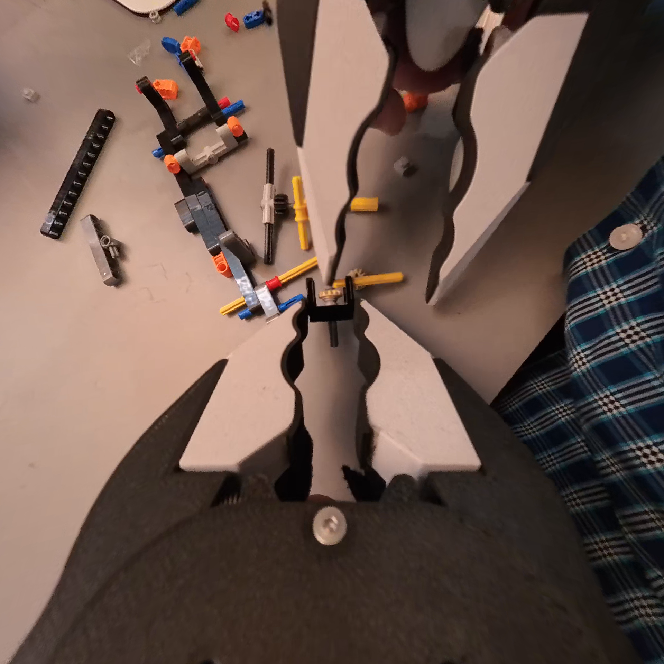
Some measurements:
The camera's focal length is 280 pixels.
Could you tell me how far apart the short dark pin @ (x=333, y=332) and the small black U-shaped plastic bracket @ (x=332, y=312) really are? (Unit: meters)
0.011 m
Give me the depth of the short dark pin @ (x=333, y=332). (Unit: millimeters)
149 mm
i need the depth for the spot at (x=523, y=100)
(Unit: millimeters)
87 mm
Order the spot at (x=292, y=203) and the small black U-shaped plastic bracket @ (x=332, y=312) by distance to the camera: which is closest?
the small black U-shaped plastic bracket @ (x=332, y=312)
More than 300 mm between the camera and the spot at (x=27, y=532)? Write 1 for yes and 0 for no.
0
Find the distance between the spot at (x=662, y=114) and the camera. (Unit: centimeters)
15.7 cm
